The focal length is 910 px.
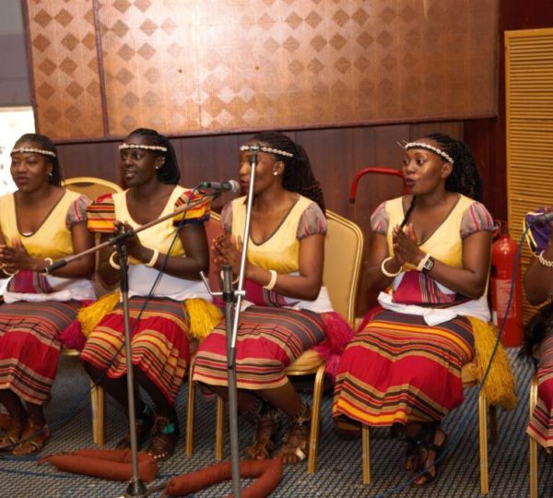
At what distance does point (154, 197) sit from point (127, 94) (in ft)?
4.16

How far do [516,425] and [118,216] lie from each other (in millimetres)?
2034

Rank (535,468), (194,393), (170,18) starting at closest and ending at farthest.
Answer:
1. (535,468)
2. (194,393)
3. (170,18)

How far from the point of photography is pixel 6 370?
13.0 ft

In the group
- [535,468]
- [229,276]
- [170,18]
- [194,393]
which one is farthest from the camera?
[170,18]

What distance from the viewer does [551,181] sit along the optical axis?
5090 millimetres

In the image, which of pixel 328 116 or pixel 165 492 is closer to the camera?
pixel 165 492

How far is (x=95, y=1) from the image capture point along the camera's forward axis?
512 cm

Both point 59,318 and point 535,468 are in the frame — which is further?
point 59,318

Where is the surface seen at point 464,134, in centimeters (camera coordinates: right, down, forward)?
(115, -70, 558)

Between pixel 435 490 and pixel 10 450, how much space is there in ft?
6.16

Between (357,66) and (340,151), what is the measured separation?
522mm

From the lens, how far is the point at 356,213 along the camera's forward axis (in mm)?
5551

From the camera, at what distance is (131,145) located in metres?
4.09

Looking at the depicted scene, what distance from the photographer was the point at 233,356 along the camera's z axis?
242 centimetres

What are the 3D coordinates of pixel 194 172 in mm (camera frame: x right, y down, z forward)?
(-498, -459, 5508)

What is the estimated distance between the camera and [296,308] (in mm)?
3955

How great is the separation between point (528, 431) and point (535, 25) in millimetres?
2908

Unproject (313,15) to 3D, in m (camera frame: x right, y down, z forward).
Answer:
(0.21, -1.33, 5.21)

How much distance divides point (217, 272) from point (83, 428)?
99cm

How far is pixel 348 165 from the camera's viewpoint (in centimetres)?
550

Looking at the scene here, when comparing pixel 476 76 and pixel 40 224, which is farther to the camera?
pixel 476 76

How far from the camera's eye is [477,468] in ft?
12.1
